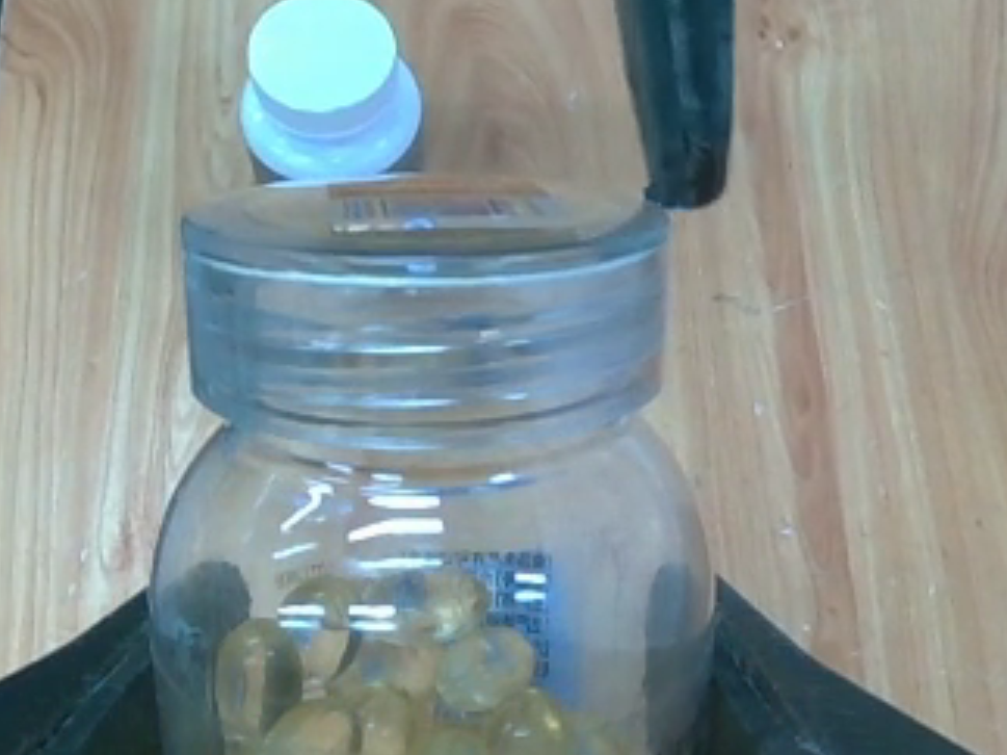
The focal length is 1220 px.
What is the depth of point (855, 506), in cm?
36.8
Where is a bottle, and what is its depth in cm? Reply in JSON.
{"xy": [431, 578], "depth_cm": 9.0}
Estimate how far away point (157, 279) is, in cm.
38.7
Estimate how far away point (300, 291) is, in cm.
8.5
